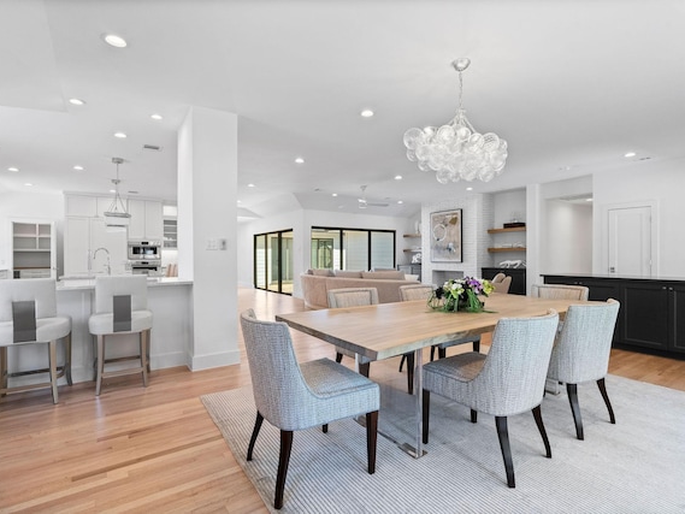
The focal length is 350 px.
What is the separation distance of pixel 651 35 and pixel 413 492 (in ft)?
10.4

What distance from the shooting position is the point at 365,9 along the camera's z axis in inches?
80.5

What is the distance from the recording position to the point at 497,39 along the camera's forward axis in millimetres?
2357

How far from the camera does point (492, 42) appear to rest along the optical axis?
240 cm

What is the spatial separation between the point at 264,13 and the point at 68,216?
7.54 m

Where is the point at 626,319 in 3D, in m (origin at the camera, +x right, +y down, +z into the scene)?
(3.54, 0.78, 4.42)

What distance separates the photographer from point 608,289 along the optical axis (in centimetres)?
460

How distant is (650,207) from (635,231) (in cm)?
43

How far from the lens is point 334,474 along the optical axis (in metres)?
1.88

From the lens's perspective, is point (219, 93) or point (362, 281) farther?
point (362, 281)

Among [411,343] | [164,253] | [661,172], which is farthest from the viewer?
[164,253]

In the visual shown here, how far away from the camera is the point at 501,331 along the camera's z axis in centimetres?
176

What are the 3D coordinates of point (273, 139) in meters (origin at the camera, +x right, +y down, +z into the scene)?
(-0.88, -1.51, 4.47)

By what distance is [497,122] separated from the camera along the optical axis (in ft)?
12.8

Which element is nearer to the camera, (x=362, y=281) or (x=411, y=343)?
(x=411, y=343)

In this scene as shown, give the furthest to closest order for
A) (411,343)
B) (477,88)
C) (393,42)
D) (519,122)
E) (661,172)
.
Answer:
(661,172)
(519,122)
(477,88)
(393,42)
(411,343)

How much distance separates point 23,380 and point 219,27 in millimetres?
3302

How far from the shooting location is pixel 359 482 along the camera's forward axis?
182 centimetres

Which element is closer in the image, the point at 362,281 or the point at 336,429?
the point at 336,429

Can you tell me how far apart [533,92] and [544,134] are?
53.9 inches

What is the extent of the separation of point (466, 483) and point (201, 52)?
3164 mm

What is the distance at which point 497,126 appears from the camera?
159 inches

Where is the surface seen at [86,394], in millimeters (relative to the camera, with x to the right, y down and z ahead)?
(-2170, 1162, 2940)
